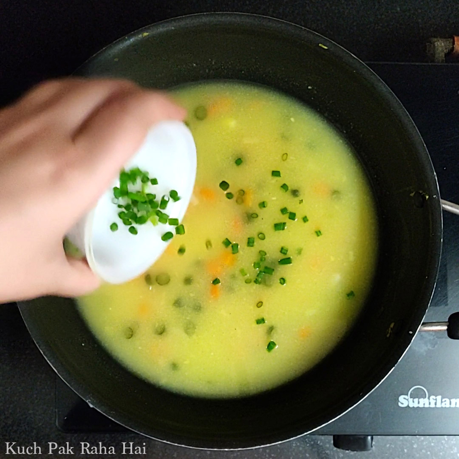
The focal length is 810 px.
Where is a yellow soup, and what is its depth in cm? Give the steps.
Position in the image: (267, 236)
Endpoints: (182, 392), (315, 112)
Span in pixels = √((315 − 182)² + (392 − 112)²) = 310 px
Real span ≈ 18.9 cm
Depth = focal length × real span ÷ span in pixels = 810 × 18.9 ÷ 310 = 49.4 cm
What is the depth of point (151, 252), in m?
0.452
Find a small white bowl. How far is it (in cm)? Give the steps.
Position in the image: (148, 242)
Endpoints: (98, 275), (188, 129)
Span in pixels = √((188 − 98)² + (275 − 129)²) = 172 px
Real span ≈ 9.3 cm
Depth = focal length × real span ÷ span in pixels = 810 × 9.3 ÷ 172 = 43.8 cm
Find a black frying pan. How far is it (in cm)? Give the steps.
Position in the image: (395, 209)
Endpoints: (218, 447), (321, 39)
Span in pixels = √((321 − 218)² + (447 − 39)²) = 421 px
Real span ≈ 24.3 cm
Depth = focal length × real span ÷ span in pixels = 810 × 24.3 ÷ 421 = 46.8 cm
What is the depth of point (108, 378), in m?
0.485
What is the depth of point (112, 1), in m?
0.497
